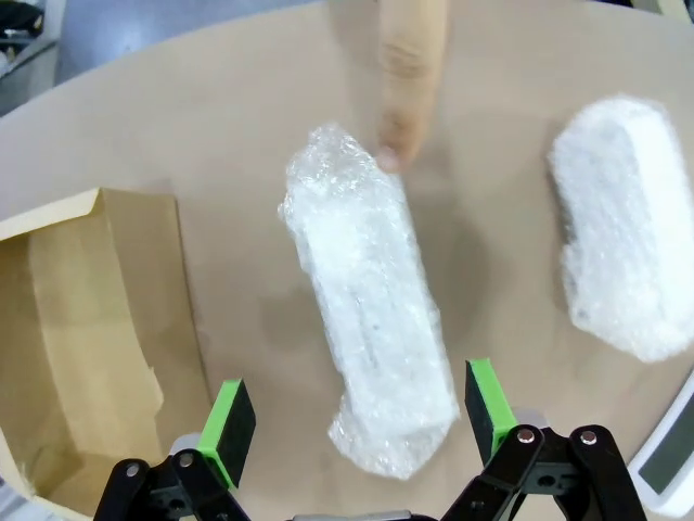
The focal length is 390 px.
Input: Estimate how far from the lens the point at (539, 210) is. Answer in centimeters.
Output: Close to 25.5 cm.
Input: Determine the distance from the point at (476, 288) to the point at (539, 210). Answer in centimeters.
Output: Just about 7.2 cm.
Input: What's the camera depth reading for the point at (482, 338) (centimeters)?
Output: Close to 26.6 cm.
